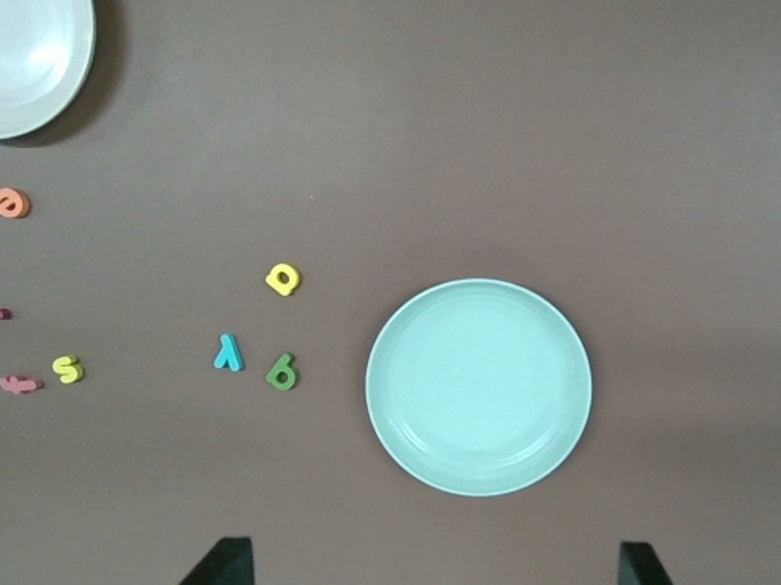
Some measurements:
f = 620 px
viewer distance to the cream-white plate at (31, 29): 0.512 metres.
width of the blue plate at (476, 381): 0.196 metres.
the blue plate at (476, 381) z-depth: 0.566 metres.
